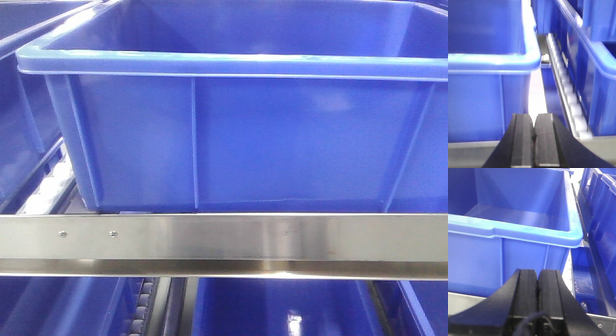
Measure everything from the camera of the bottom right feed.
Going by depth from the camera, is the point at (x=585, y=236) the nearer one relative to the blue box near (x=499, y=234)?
no
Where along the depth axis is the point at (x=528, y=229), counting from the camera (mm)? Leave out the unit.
233
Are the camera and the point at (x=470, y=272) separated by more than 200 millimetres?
yes
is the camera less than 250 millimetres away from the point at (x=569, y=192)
no
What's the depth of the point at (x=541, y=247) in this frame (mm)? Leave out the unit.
252
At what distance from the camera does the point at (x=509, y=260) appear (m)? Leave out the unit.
0.272
